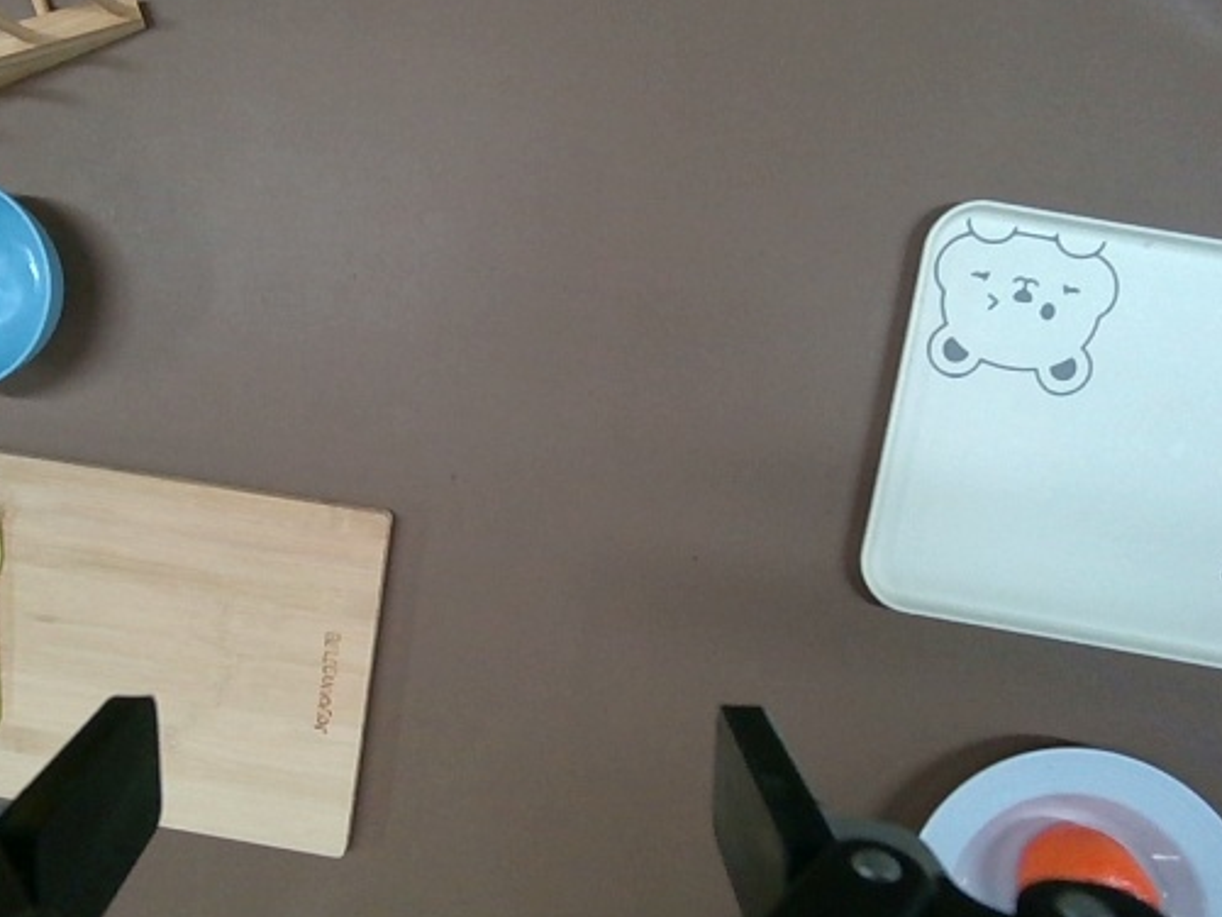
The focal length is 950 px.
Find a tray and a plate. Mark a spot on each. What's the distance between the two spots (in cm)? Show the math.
Tray: at (1071, 481), depth ≈ 60.2 cm
Plate: at (981, 830), depth ≈ 60.5 cm
Offset across the image ≈ 23.2 cm
Depth offset = 60.5 - 60.2 = 0.3 cm
Straight-line distance = √(offset across the image² + depth offset²) = √(23.2² + 0.3²) = 23.2 cm
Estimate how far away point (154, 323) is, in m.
0.63
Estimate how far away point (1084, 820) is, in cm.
60.4
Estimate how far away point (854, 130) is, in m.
0.60
